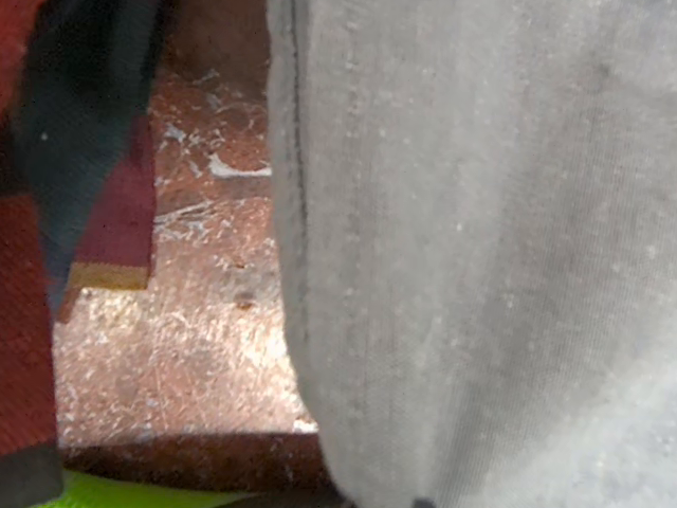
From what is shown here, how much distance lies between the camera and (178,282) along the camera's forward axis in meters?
0.172

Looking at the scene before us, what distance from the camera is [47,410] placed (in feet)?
0.375

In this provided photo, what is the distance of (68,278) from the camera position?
0.165m

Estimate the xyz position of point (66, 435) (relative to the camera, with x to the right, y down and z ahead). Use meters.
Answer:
(-0.064, 0.039, 0.185)

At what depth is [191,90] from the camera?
156 millimetres

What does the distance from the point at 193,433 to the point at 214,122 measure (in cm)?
7.3

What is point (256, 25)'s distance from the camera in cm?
15.1

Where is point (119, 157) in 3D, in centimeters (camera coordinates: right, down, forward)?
(-4.5, -2.0, 15.0)

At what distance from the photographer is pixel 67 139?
0.469 ft

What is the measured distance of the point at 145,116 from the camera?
15.4cm

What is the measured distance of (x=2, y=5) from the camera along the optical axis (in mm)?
86

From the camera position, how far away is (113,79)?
5.47 inches

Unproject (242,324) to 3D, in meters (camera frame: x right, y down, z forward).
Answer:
(-0.022, 0.014, 0.176)
